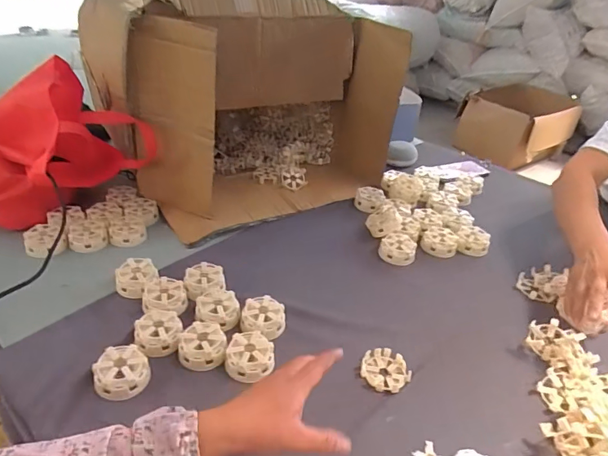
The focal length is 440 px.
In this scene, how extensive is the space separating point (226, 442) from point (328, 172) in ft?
2.575

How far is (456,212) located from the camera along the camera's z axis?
0.952m

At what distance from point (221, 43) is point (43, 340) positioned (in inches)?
28.25

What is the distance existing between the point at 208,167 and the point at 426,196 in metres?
0.510

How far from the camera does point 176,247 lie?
0.841 meters

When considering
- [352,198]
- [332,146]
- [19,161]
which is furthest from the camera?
[332,146]

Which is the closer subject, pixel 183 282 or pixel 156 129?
pixel 183 282

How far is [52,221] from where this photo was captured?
842mm

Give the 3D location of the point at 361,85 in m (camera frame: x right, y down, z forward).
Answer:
(0.137, -0.341, 1.052)

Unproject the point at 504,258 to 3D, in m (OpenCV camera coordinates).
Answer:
(0.387, 0.059, 0.861)

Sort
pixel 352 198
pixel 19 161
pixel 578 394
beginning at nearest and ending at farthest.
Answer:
pixel 578 394 → pixel 19 161 → pixel 352 198

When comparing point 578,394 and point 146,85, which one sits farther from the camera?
point 146,85

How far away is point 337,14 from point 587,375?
0.833 meters

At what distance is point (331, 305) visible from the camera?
0.736 meters

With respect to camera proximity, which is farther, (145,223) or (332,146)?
(332,146)

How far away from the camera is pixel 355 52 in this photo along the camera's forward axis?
1009mm

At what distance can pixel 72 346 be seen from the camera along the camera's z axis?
627mm

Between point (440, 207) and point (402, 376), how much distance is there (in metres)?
0.492

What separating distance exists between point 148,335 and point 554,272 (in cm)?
71.7

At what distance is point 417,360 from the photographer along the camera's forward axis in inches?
25.34

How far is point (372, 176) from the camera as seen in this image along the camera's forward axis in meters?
1.061

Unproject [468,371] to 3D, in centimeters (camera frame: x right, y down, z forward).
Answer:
(23.5, 20.6, 63.6)

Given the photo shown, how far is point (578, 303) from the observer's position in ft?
2.214
